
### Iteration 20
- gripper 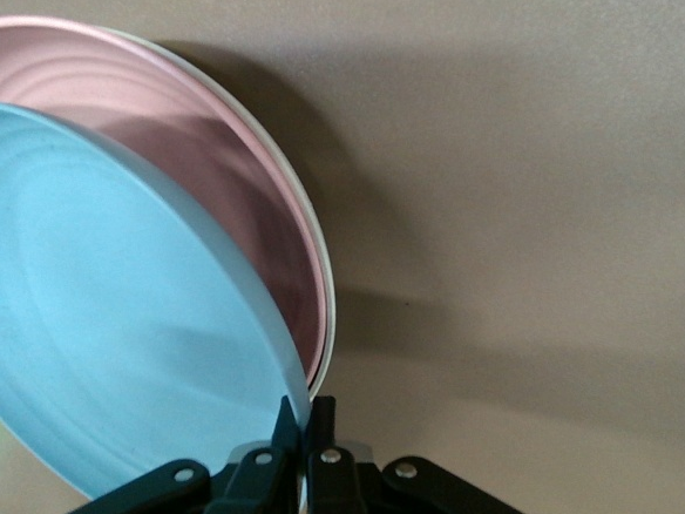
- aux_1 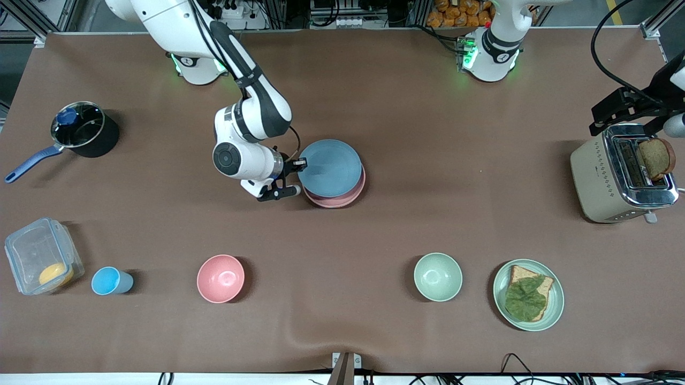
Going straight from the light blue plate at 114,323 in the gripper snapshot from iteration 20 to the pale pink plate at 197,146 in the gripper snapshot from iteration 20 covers 8 cm.
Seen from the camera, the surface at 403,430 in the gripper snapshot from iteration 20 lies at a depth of 22 cm.

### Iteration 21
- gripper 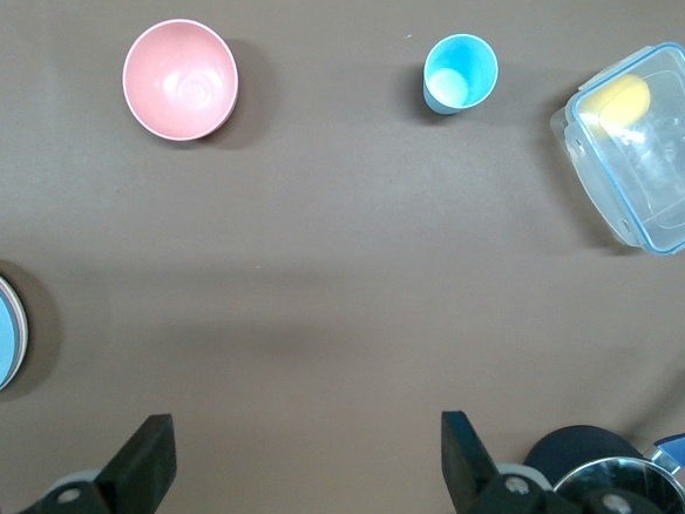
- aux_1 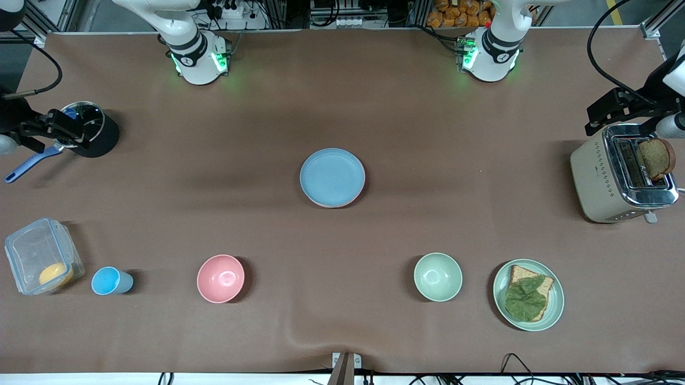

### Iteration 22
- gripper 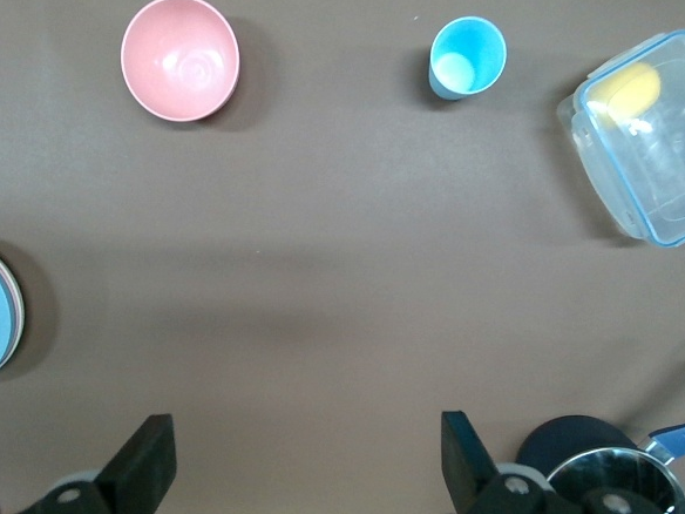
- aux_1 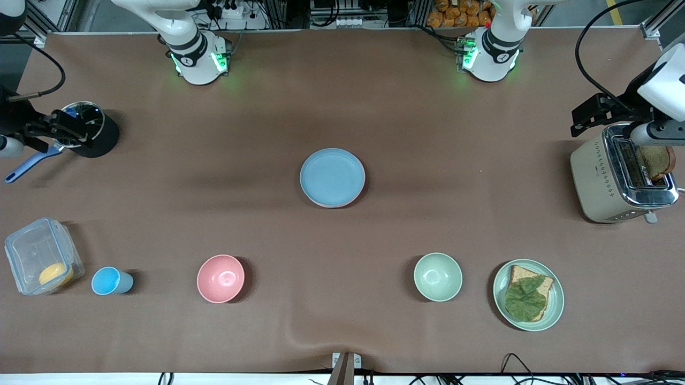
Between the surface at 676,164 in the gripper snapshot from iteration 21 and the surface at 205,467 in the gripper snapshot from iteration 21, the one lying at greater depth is the surface at 205,467 in the gripper snapshot from iteration 21.
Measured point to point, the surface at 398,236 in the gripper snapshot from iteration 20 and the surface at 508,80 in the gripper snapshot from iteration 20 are 7 cm apart.
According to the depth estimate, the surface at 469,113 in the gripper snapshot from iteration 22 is 55 cm from the camera.
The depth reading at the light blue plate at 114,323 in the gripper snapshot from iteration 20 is 19 cm.
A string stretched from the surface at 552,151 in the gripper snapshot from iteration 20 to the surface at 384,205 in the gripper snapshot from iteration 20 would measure 6 cm.
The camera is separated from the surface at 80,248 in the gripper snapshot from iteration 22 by 59 cm.
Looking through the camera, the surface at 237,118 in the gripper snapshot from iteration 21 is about 57 cm away.
